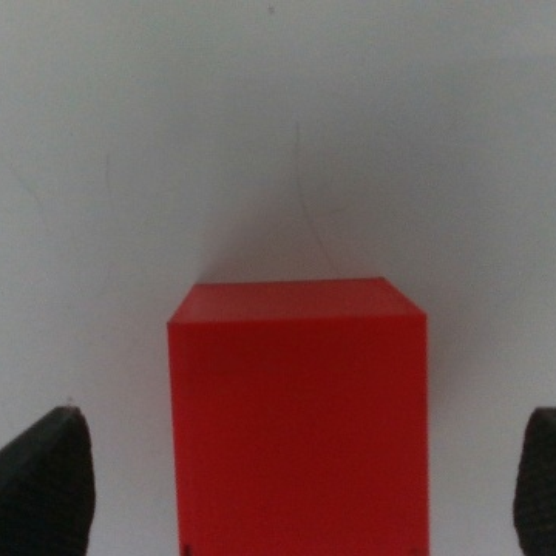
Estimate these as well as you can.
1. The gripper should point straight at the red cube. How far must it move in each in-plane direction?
0.0 cm left, 0.1 cm up
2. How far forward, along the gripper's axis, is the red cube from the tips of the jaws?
Approximately 1.8 cm
